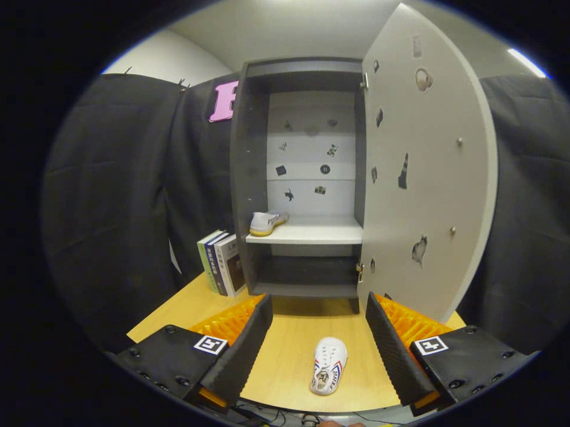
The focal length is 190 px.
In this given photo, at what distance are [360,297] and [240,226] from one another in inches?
16.58

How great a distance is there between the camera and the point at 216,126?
851 mm

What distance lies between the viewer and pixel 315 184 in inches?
29.76

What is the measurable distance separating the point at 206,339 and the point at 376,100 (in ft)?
1.684

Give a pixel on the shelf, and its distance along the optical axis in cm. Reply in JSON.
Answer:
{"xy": [308, 234], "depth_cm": 54.9}

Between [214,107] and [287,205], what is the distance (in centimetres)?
73.2

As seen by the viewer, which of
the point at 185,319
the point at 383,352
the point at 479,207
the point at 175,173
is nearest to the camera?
the point at 383,352

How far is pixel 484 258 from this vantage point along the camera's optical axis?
541mm

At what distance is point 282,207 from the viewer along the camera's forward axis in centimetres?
80.0

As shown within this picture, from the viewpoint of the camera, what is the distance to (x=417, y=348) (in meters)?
0.052

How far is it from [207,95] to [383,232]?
3.830 feet

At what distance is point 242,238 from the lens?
1.759 feet

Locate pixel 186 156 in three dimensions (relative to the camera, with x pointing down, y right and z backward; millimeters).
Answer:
(-340, -537, -905)

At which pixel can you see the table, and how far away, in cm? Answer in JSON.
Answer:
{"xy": [290, 350], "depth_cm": 43.6}

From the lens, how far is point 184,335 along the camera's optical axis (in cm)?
7.4

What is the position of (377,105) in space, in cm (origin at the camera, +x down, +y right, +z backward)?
(-28.2, 18.8, -33.2)

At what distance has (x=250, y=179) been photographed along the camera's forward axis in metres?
0.593

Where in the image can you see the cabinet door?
[432, 172]

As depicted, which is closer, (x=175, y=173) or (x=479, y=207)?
(x=479, y=207)

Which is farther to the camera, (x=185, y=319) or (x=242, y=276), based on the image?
(x=242, y=276)
